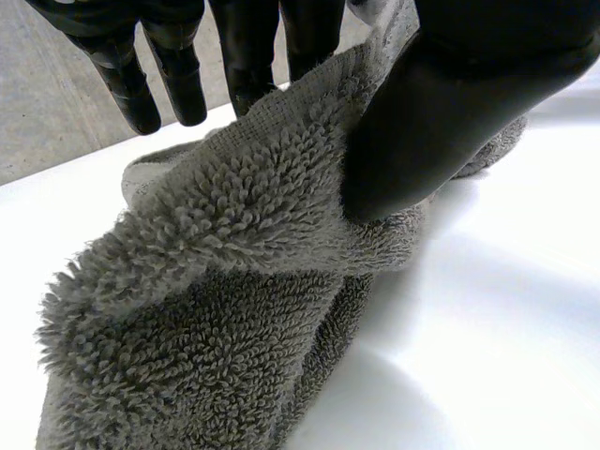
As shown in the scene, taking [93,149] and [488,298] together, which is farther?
[93,149]

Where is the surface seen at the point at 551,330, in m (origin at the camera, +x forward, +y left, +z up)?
(0.189, -0.130, -0.053)

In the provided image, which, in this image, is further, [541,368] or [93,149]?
[93,149]

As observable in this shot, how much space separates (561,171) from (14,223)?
569mm

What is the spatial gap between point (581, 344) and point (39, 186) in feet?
2.117

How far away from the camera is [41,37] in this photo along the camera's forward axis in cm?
56.8

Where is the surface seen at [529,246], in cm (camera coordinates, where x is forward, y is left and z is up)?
(24.0, -15.0, -1.2)

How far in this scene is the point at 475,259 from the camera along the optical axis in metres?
0.237

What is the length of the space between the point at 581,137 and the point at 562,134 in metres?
0.017

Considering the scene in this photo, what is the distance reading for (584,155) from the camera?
0.326m

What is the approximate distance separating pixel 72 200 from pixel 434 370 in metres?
0.467

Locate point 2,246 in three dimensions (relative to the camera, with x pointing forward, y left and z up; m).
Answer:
(0.380, 0.311, -0.019)

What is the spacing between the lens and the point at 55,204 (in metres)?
0.457

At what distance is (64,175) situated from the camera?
0.559 metres

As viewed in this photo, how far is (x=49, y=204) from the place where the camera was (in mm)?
460

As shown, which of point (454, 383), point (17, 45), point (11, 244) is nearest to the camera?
point (454, 383)

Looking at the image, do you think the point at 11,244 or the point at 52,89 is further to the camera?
the point at 52,89

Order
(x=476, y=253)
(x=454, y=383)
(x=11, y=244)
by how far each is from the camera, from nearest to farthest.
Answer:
(x=454, y=383)
(x=476, y=253)
(x=11, y=244)

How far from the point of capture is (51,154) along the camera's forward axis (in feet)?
2.013

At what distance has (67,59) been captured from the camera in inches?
23.43

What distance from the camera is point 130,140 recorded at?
2.222 feet

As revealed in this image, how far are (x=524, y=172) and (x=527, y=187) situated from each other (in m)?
0.026

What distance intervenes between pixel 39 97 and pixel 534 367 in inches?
28.56
